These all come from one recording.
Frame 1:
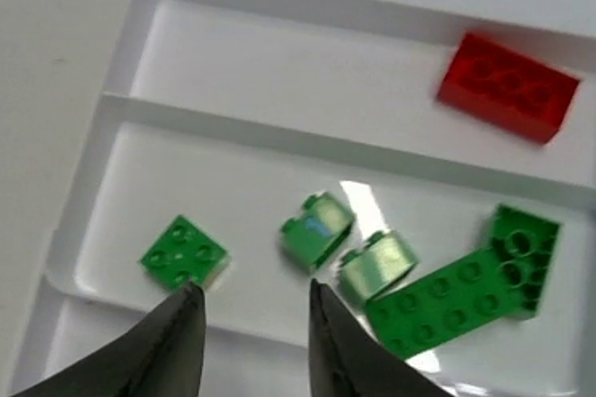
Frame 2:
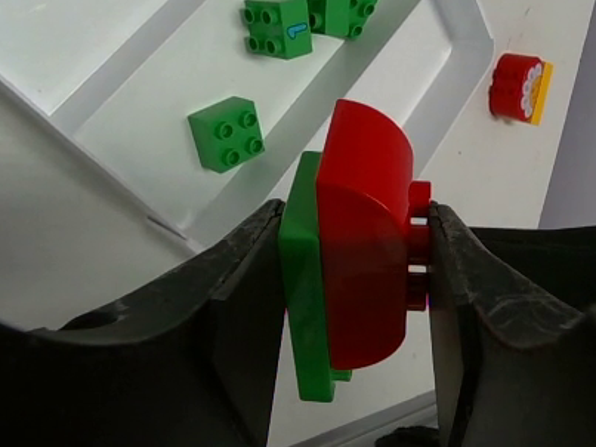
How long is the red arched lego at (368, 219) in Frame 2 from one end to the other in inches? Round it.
about 3 inches

